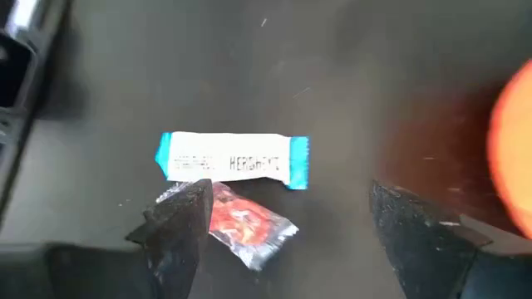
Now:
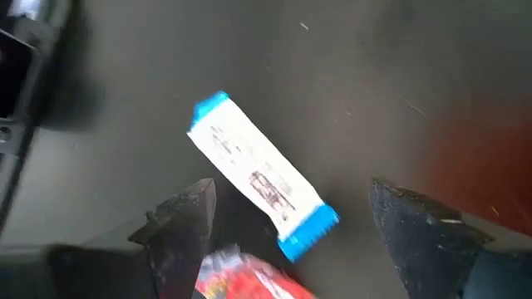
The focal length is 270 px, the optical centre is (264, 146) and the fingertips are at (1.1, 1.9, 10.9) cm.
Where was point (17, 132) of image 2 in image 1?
[16, 125]
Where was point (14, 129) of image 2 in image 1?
[14, 123]
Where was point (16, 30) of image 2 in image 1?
[16, 35]
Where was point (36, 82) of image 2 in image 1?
[33, 80]
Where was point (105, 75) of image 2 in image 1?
[93, 74]
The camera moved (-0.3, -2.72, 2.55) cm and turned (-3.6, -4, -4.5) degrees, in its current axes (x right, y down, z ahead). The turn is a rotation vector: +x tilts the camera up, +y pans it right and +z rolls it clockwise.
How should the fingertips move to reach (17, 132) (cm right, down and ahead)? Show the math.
In image 1: (16, 125)
Lens distortion: small
Without the rotation = (16, 125) rotated by (3.6, 4, 4.5) degrees = (50, 92)
Shift in y = 92 − 132 = -40 px
Pixels from centre = 92 − 146 = -54 px
Depth = (focal length × move down − pixels from centre × move ahead) / shift = (270 × (-2.72) − (-54) × 2.55) / (-40) = (-734.4 − (-137.7)) / (-40) = -596.7 / (-40) = 14.9 cm
Right of the camera ≈ -13.8 cm
Down from the camera ≈ -0.8 cm
Offset = (right, down, depth) − fingertips = (-13.8, -0.8, 14.9) − (1.1, 1.9, 10.9) = (-14.9, -2.7, 4.0) cm
Is that point where the fingertips would close? no
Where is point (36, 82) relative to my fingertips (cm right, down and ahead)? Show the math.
In image 1: (33, 80)
Lens distortion: small
Without the rotation = (33, 80) rotated by (3.6, 4, 4.5) degrees = (66, 49)
Shift in y = 49 − 82 = -33 px
Pixels from centre = 49 − 146 = -97 px
Depth = (focal length × move down − pixels from centre × move ahead) / shift = (270 × (-2.72) − (-97) × 2.55) / (-33) = (-734.4 − (-247.35)) / (-33) = -487.05 / (-33) = 14.8 cm
Right of the camera = (x − centre x) × depth / focal length = (36 − 264) × 14.8 / 270 = -12.5 cm
Down from the camera = (y − centre y) × depth / focal length = (82 − 146) × 14.8 / 270 = -3.5 cm
Offset = (right, down, depth) − fingertips = (-12.5, -3.5, 14.8) − (1.1, 1.9, 10.9) = (-13.6, -5.4, 3.9) cm
Is that point where the fingertips would close? no
